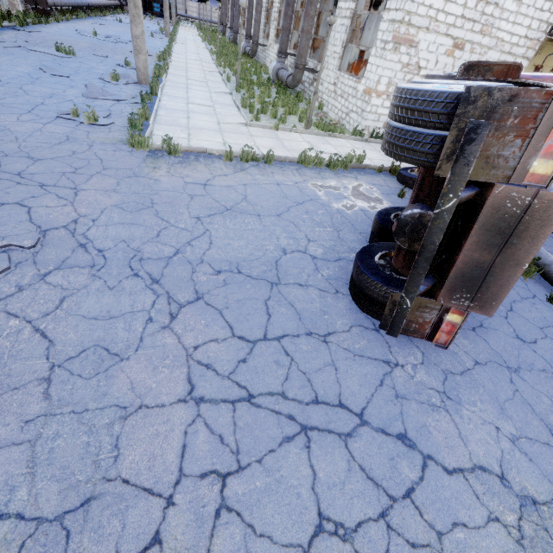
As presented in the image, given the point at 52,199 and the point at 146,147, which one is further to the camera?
the point at 146,147

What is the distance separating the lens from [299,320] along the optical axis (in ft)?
12.0

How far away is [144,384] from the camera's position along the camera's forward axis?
2.71 m

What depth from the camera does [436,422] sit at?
2973mm

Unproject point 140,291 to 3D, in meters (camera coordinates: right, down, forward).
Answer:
(-1.75, 0.19, 3.56)

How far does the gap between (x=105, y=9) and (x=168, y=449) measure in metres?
55.3

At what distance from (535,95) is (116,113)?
10.0 metres

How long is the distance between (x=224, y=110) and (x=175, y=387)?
11405 millimetres

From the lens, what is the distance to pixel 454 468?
2.66m

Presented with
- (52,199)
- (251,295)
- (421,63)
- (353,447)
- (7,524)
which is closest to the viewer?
(7,524)

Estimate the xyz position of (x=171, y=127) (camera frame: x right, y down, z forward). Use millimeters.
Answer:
(-3192, -4531, 8406)

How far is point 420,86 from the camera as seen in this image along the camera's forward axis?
8.56 ft

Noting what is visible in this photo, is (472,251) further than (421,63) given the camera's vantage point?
No

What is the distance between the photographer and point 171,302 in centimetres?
351

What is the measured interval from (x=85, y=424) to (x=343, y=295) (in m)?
3.37

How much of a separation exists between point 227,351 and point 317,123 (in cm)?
1108

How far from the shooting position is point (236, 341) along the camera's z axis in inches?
128

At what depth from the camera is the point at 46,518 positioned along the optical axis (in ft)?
6.34

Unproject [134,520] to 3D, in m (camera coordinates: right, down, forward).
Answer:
(-1.03, 1.77, 2.00)

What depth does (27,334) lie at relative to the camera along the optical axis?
2.87 meters

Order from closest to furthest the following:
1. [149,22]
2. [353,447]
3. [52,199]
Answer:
[353,447] → [52,199] → [149,22]

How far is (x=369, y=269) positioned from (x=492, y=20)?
12650 mm

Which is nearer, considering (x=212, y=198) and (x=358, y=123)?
(x=212, y=198)
